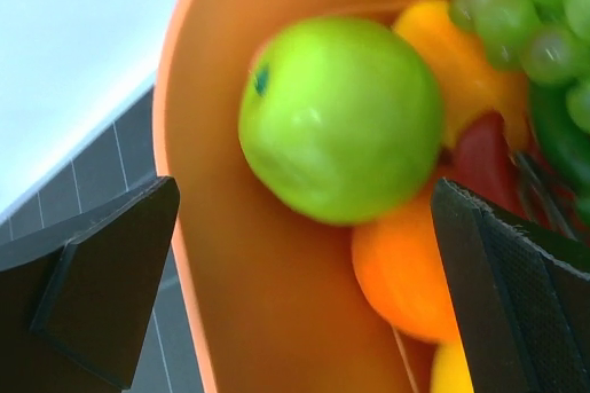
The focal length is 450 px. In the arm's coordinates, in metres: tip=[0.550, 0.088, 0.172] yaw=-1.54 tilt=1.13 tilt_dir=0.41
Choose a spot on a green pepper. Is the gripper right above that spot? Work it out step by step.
Green pepper: at (569, 149)
Spot straight below the gripper: (322, 191)
Offset right in the image ≈ 0.072 m
Offset up in the image ≈ 0.014 m
Image right, in the arm's axes = (cos(yaw), sin(yaw)) = (cos(-1.54), sin(-1.54)) = (0.031, -1.000)
Image up, in the arm's axes = (-sin(yaw), cos(yaw)) = (1.000, 0.031)
Move = offset right * image right + offset up * image up = 0.072 * (0.031, -1.000) + 0.014 * (1.000, 0.031) = (0.016, -0.072) m
Goal = tip + move = (0.550, 0.088) + (0.016, -0.072) = (0.566, 0.016) m
Length of the move = sqrt(0.016^2 + (-0.072)^2) = 0.074 m
Lined up (within 0.02 m)? 0.074 >= 0.02, so no
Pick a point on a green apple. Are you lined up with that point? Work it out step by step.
Green apple: at (340, 123)
Spot straight below the gripper: (322, 191)
Offset right in the image ≈ 0.011 m
Offset up in the image ≈ 0.023 m
Image right, in the arm's axes = (cos(yaw), sin(yaw)) = (cos(-1.54), sin(-1.54)) = (0.031, -1.000)
Image up, in the arm's axes = (-sin(yaw), cos(yaw)) = (1.000, 0.031)
Move = offset right * image right + offset up * image up = 0.011 * (0.031, -1.000) + 0.023 * (1.000, 0.031) = (0.023, -0.010) m
Goal = tip + move = (0.550, 0.088) + (0.023, -0.010) = (0.573, 0.078) m
Length of the move = sqrt(0.023^2 + (-0.010)^2) = 0.025 m
Lined up (within 0.02 m)? 0.025 >= 0.02, so no
